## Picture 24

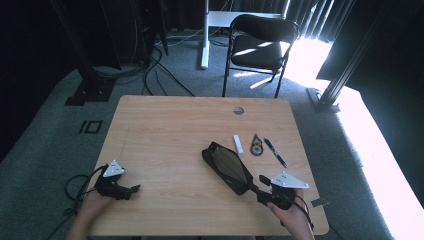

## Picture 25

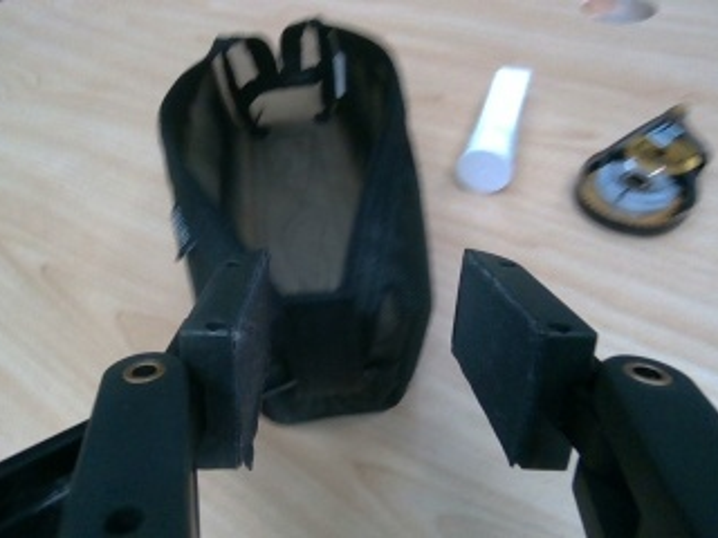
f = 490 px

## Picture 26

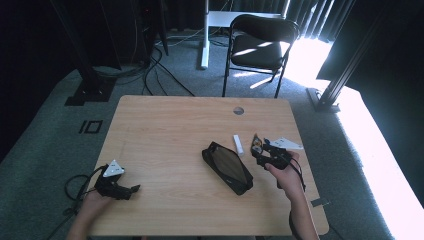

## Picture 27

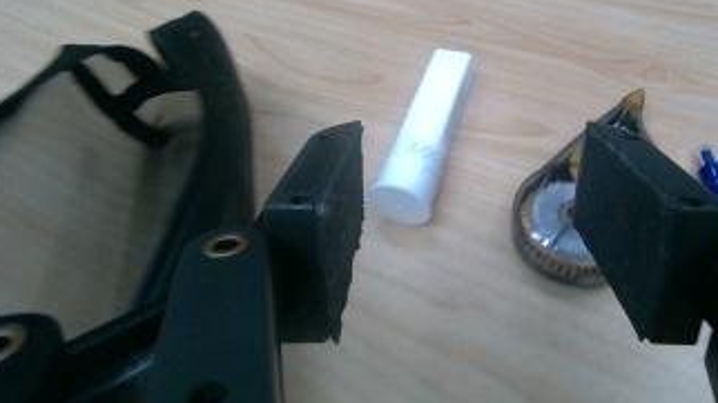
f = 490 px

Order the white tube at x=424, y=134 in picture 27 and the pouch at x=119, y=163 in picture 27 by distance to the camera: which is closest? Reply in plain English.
For the white tube at x=424, y=134 in picture 27 versus the pouch at x=119, y=163 in picture 27, closer to the camera is the white tube.

